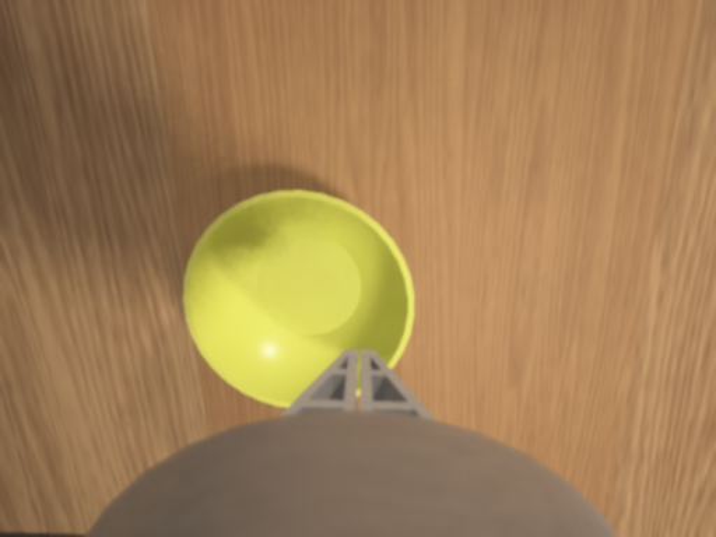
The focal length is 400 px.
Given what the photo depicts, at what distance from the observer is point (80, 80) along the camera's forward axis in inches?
8.37

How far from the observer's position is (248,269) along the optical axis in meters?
0.228

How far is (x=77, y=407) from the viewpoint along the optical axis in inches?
10.47

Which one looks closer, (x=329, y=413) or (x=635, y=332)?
(x=329, y=413)

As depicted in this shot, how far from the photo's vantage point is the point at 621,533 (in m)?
0.279

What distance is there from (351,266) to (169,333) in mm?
124

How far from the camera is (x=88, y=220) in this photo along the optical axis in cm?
23.2

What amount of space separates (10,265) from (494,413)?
31.5cm

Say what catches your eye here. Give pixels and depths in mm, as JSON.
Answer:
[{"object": "bowl", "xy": [294, 292], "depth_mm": 236}]

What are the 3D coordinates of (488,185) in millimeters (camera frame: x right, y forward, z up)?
(73, 220, 46)

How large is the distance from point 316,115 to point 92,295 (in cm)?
17.6

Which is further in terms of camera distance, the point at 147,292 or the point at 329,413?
the point at 147,292

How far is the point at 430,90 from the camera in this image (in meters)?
0.208

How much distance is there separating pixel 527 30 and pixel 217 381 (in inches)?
10.55

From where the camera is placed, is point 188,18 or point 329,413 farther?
point 188,18

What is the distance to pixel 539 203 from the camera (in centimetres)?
22.2

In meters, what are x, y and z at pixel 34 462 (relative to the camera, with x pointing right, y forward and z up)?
(-0.228, 0.279, -0.136)

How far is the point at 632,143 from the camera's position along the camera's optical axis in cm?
21.2
